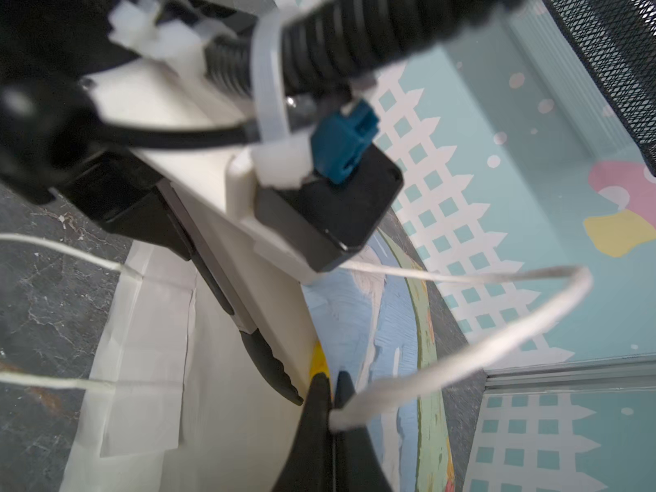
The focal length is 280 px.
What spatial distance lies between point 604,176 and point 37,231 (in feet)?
2.241

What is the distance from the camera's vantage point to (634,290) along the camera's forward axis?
43.2 centimetres

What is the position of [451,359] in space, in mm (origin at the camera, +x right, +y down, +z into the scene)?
(38, 33, 85)

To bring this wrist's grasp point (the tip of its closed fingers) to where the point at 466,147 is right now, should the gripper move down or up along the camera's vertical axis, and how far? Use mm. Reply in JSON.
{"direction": "up", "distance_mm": 219}

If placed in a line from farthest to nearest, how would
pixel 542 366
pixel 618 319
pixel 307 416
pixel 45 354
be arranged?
pixel 542 366
pixel 618 319
pixel 45 354
pixel 307 416

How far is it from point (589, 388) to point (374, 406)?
2.089 ft

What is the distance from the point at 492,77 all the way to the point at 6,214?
620mm

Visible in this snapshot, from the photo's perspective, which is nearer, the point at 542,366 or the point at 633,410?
the point at 633,410

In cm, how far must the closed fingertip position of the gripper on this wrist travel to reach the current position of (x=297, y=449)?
3.1

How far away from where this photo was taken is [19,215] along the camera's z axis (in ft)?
0.710

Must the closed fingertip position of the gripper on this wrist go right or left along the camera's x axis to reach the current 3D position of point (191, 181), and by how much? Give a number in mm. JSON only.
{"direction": "left", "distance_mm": 35}

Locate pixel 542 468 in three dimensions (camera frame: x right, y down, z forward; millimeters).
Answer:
(331, 319, 431)

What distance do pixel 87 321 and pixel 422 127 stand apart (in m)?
0.562

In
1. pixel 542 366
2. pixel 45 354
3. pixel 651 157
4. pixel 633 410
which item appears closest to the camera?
pixel 45 354

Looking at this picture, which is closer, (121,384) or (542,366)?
(121,384)

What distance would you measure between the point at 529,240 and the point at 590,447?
0.303 meters

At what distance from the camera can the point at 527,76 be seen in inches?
16.56

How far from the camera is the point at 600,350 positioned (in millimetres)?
487

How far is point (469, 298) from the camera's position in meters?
0.594

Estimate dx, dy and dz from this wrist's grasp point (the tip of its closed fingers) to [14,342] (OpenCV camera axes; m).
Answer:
(-0.215, 0.015, 0.097)

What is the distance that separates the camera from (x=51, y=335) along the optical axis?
206 mm

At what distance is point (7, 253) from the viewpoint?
0.674 feet

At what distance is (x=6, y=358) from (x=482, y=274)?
649mm

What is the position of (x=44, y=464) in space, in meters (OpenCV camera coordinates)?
(-0.183, 0.132, 0.185)

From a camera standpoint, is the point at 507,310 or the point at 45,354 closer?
the point at 45,354

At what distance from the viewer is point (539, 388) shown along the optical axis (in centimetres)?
54.2

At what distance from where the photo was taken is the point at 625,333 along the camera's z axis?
457mm
